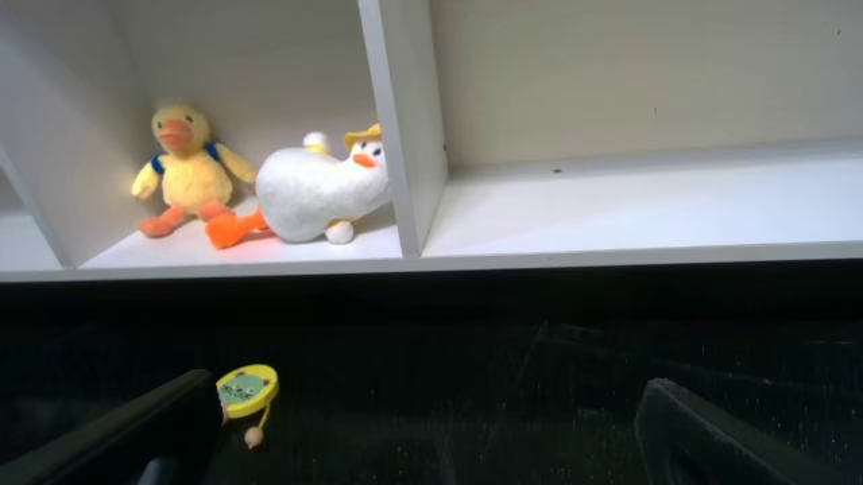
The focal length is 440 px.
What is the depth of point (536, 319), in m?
0.38
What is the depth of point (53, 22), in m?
0.37
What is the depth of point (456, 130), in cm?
47.1
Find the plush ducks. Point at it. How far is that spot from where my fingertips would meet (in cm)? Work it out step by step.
Where the fingertips would meet: pixel (430, 382), depth ≈ 9.9 cm
Plush ducks: pixel (317, 189), depth ≈ 34.8 cm
Forward = object depth − fingertip depth = 34.8 − 9.9 = 24.9 cm
Right of the fingertips ≈ -8.8 cm
Down from the fingertips ≈ -7.6 cm
Straight-line distance = √(forward² + right² + down²) = √(24.9² + (-8.8)² + (-7.6)²) = 27.5 cm
